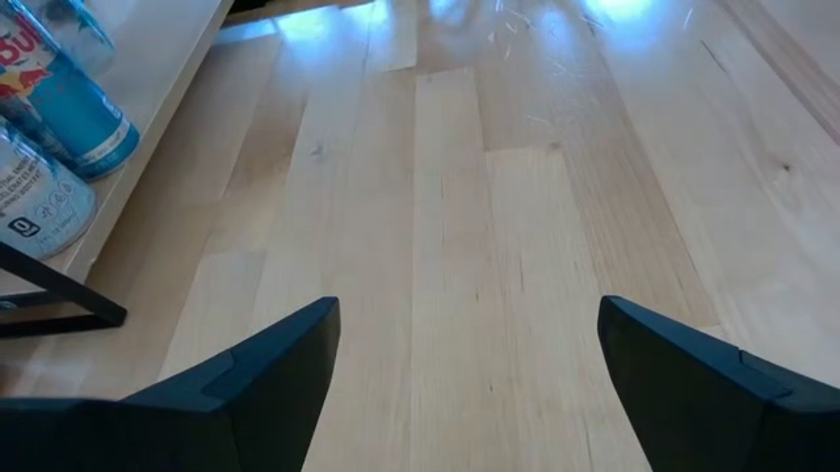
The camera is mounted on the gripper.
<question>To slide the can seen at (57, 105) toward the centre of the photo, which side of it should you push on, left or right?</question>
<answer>left</answer>
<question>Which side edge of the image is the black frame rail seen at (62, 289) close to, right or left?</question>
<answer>left</answer>
